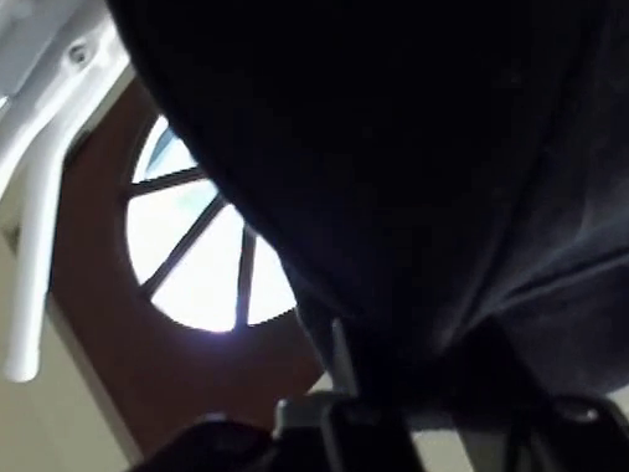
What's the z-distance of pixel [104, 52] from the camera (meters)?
0.385m
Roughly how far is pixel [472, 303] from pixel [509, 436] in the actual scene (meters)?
0.023m
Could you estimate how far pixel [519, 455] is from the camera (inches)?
5.1in
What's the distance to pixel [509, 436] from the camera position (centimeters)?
13.2cm
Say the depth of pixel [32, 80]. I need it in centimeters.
38.3cm
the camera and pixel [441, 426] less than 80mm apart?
No
